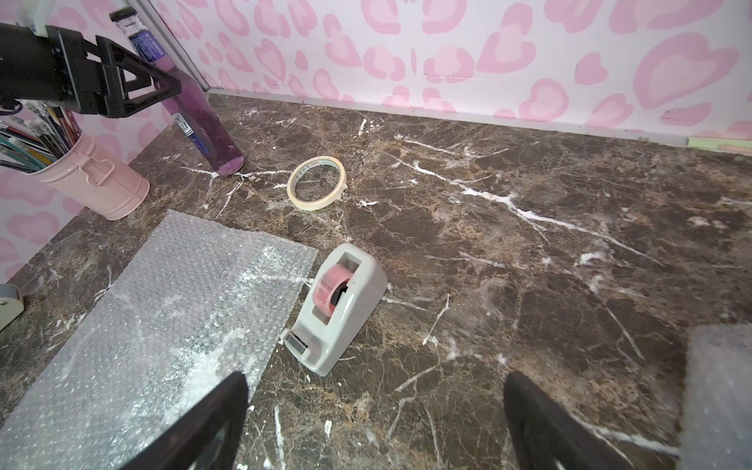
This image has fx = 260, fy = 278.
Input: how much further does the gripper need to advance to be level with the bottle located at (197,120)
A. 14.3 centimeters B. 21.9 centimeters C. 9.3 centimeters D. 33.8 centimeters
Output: D
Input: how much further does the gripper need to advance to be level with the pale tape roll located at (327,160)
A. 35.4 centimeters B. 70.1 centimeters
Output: A
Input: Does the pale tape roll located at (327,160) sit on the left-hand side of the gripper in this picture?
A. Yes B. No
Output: A
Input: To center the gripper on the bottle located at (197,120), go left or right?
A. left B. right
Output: A
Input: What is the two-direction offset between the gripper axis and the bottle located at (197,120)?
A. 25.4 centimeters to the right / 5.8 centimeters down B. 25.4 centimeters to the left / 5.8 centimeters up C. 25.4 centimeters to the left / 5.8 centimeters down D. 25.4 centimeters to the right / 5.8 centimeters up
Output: B
